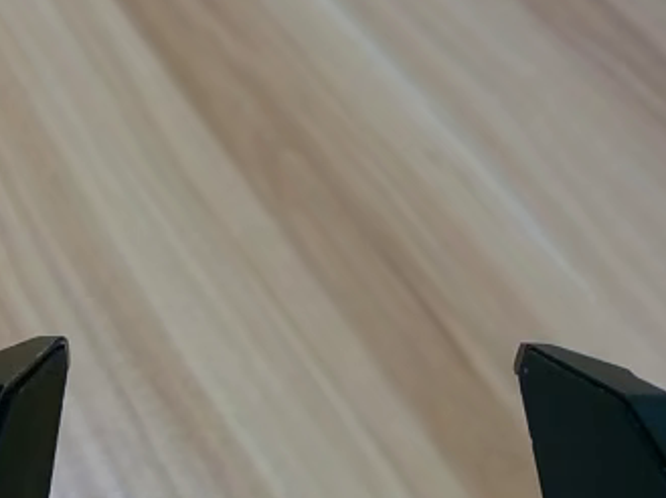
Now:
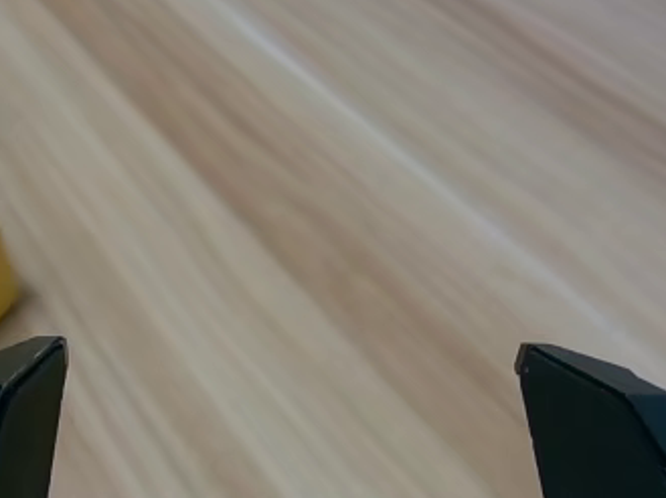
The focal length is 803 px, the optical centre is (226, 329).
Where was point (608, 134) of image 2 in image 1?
[562, 21]
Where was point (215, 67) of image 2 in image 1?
out of view
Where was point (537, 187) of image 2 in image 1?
[481, 71]
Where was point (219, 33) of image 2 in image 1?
out of view
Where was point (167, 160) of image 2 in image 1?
[109, 16]
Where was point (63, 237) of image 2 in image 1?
out of view
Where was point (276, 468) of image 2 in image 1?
[182, 333]
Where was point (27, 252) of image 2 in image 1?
out of view
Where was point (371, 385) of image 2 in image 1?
[285, 260]
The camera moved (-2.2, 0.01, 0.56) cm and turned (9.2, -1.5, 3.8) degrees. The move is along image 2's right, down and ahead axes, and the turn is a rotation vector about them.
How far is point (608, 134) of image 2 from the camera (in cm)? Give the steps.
Match in image 1: (562, 21)
Lens distortion: small
With the camera's turn undone = (562, 21) rotated by (-9.2, 1.5, -3.8) degrees = (554, 138)
Disparity in x = 554 - 608 = -54 px
Pixels from centre = 554 - 226 = 328 px
Depth = (focal length × move right - pixels from centre × move ahead) / disparity = (803 × (-2.2) - 328 × 0.56) / (-54) = (-1766.6 - 183.68) / (-54) = -1950.28 / (-54) = 36.1 cm
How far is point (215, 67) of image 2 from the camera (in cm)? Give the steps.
Match in image 1: out of view, so can't triangulate
Depth ≈ 41.3 cm
